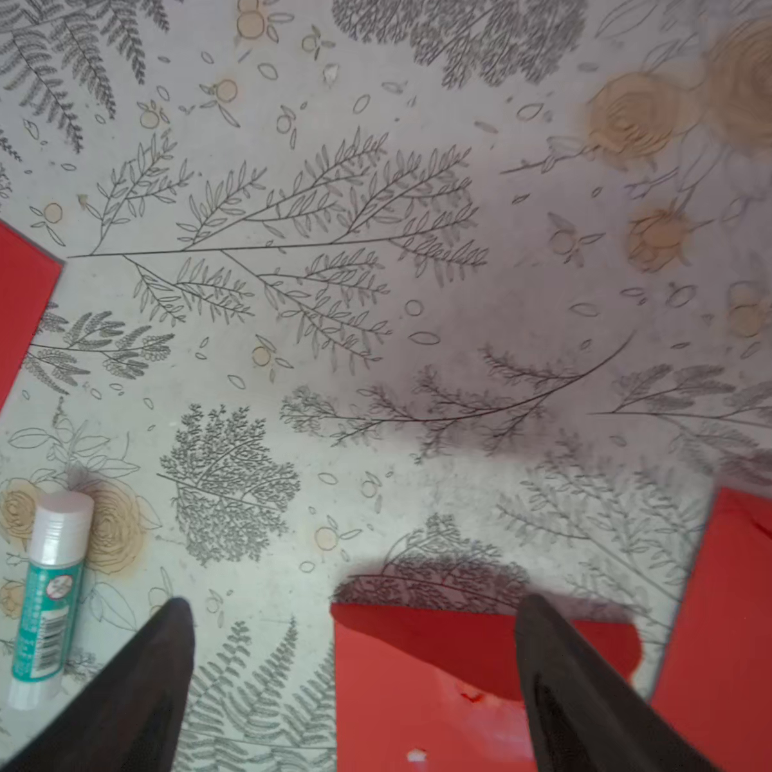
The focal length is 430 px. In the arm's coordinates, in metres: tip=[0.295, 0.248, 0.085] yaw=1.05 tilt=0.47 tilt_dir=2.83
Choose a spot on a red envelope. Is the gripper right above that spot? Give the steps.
Red envelope: at (417, 701)
Where the gripper would land: (373, 522)
Offset right in the image ≈ 0.016 m
Offset up in the image ≈ -0.056 m
Image right, in the arm's axes = (cos(yaw), sin(yaw)) = (cos(1.05), sin(1.05)) = (0.498, 0.867)
Image up, in the arm's axes = (-sin(yaw), cos(yaw)) = (-0.867, 0.498)
Move = offset right × image right + offset up × image up = 0.016 × (0.498, 0.867) + (-0.056) × (-0.867, 0.498) = (0.057, -0.014) m
New position = tip + move = (0.295, 0.248) + (0.057, -0.014) = (0.352, 0.234) m
Distance to move = √(0.057² + (-0.014)²) = 0.059 m
Lined up (within 0.02 m)? 0.059 ≥ 0.02, so no
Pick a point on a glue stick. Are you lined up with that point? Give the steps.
Glue stick: at (50, 597)
Where the gripper would land: (373, 522)
Offset right in the image ≈ -0.132 m
Offset up in the image ≈ -0.034 m
Image right, in the arm's axes = (cos(yaw), sin(yaw)) = (cos(1.05), sin(1.05)) = (0.498, 0.867)
Image up, in the arm's axes = (-sin(yaw), cos(yaw)) = (-0.867, 0.498)
Move = offset right × image right + offset up × image up = -0.132 × (0.498, 0.867) + (-0.034) × (-0.867, 0.498) = (-0.036, -0.131) m
New position = tip + move = (0.295, 0.248) + (-0.036, -0.131) = (0.259, 0.117) m
Distance to move = √((-0.036)² + (-0.131)²) = 0.136 m
Lined up (within 0.02 m)? 0.136 ≥ 0.02, so no
